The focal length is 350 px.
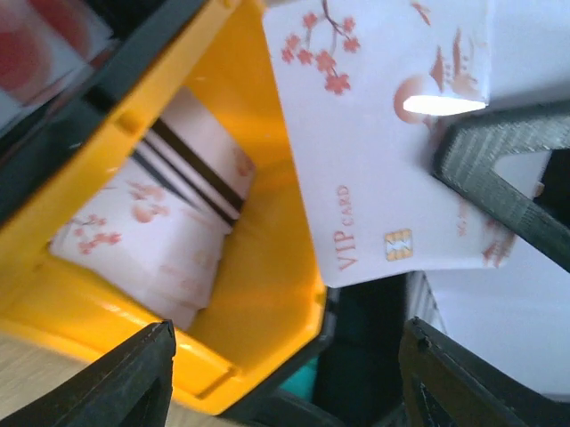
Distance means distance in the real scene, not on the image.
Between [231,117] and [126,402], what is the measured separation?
0.652 feet

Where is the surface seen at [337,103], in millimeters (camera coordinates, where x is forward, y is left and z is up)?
(92, -14, 30)

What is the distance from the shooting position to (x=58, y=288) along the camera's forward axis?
4.33 inches

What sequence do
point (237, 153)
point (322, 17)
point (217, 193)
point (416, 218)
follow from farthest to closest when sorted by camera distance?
point (237, 153)
point (217, 193)
point (416, 218)
point (322, 17)

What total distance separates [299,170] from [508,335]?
0.618 m

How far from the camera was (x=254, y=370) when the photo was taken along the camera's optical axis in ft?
0.519

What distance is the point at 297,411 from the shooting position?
19.0 centimetres

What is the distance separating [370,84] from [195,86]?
0.531 ft

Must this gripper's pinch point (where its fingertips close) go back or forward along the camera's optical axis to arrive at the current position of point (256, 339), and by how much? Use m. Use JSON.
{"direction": "forward", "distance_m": 0.072}

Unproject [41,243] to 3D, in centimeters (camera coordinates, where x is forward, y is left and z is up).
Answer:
(9.7, 6.8, -0.7)

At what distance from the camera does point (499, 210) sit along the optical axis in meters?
0.101

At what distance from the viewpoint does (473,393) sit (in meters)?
0.060

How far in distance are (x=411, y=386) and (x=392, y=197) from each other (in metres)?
0.052

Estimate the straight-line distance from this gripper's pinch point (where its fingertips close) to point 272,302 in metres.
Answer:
0.082

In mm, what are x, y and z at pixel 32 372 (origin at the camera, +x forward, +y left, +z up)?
(136, 99, -61)

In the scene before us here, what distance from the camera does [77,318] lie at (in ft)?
0.383

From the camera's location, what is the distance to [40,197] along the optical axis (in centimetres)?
9.1

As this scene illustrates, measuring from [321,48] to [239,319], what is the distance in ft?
0.455

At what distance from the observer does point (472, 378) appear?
2.42 inches

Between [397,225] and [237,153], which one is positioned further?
[237,153]

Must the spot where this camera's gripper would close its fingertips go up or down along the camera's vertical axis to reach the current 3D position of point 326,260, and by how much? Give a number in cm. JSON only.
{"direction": "up", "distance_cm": 2.0}

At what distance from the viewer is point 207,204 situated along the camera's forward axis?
0.720ft

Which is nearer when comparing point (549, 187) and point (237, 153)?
point (549, 187)

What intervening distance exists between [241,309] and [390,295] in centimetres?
14.2

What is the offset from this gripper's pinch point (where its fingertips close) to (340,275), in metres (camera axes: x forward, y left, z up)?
(0.022, -0.018, 0.015)

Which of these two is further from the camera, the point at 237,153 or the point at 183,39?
the point at 237,153

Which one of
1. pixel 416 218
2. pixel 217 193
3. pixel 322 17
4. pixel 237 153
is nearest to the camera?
pixel 322 17
